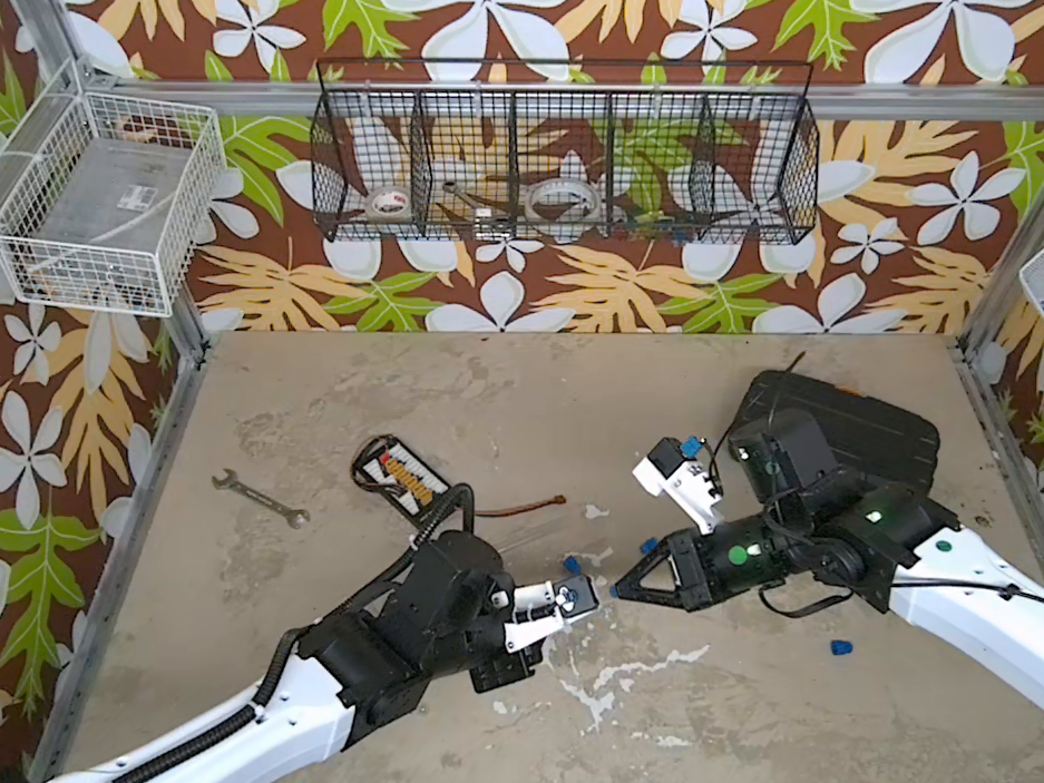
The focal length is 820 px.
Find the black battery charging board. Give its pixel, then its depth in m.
(384, 462), 1.062 m
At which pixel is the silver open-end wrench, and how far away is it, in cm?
(296, 517), 102.9 cm
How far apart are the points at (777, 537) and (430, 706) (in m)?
0.45
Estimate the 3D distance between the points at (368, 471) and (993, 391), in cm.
93.0
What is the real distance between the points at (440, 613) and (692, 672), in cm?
40.8
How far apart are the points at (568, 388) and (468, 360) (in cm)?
15.7
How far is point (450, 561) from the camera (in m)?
0.61
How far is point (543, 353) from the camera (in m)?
1.23
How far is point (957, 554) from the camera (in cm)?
53.9
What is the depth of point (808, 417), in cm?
62.4
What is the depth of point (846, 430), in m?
1.04
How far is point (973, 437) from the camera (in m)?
1.14
